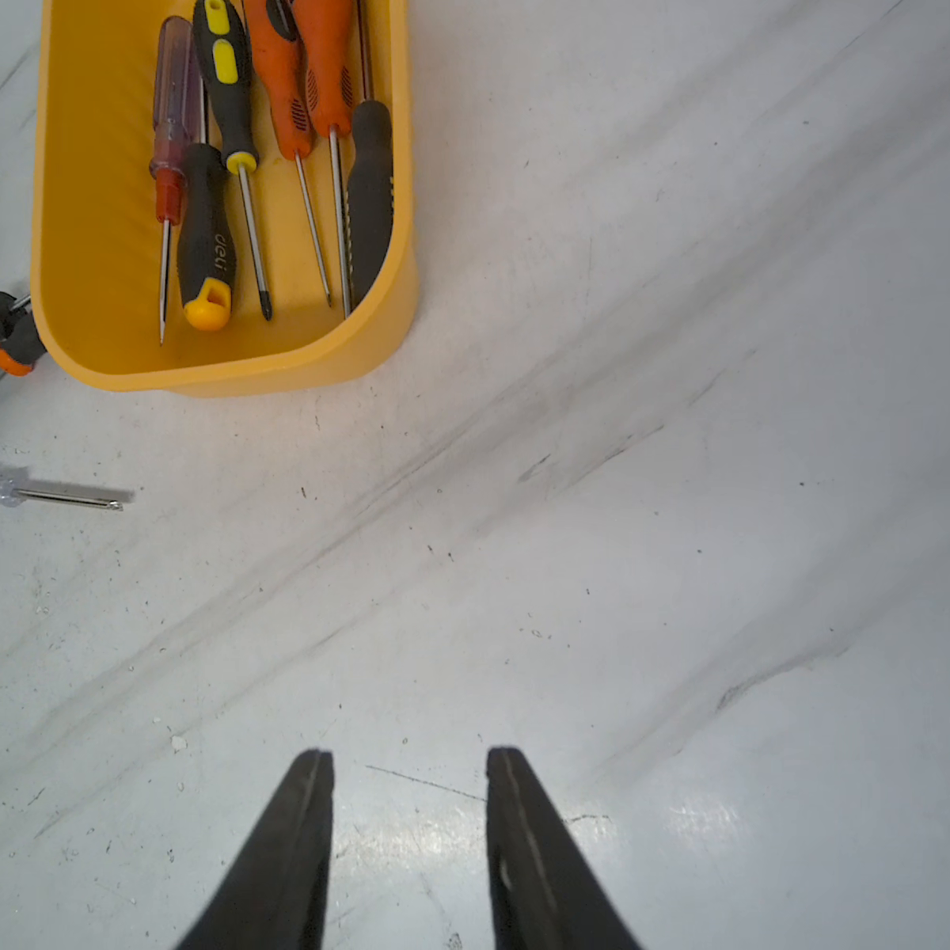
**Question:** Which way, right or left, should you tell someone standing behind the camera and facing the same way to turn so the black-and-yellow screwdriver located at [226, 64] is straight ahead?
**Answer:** left

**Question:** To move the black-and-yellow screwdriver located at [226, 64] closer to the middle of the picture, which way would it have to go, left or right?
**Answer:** right

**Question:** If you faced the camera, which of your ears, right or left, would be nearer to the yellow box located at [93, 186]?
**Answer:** right

